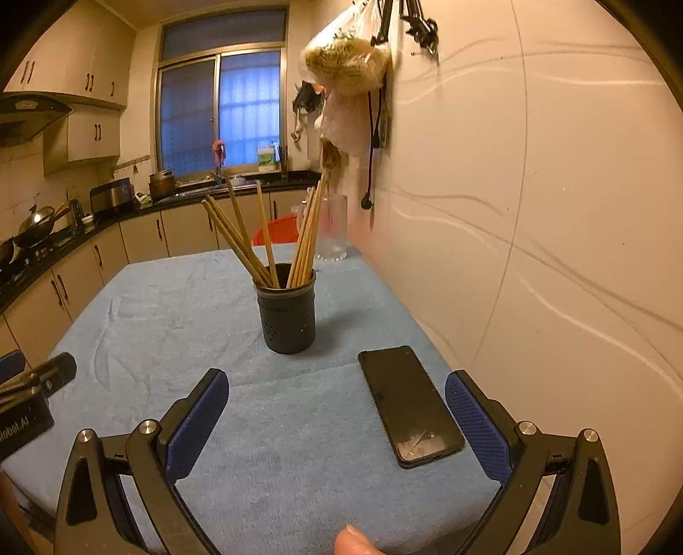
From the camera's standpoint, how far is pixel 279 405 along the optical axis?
0.881 feet

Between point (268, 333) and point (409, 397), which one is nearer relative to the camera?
point (409, 397)

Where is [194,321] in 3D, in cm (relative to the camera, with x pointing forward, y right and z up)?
(39.9, -24.0, -4.4)

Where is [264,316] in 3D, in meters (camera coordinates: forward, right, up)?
(0.328, -0.091, -0.028)

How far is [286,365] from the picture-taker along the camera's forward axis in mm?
325

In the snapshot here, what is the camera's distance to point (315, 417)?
25.7cm

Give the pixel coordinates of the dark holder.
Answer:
[287,318]

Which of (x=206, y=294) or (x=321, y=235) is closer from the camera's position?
(x=206, y=294)

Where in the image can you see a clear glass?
(333, 230)

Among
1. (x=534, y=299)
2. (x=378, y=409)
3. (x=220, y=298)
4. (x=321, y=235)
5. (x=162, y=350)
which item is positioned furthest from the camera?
(x=321, y=235)

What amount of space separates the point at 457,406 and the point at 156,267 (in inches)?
29.47

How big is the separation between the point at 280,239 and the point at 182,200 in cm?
84.5

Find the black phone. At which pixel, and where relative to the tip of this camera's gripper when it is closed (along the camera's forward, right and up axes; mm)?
[410, 405], offset (130, 80, -84)

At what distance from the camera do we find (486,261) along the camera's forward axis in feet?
1.228

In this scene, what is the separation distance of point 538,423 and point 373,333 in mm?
299

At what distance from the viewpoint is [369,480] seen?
19.3 cm

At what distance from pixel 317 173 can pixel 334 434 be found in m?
1.815

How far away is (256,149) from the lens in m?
1.923

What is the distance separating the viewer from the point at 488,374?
1.263 ft

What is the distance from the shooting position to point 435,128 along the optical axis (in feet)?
1.400
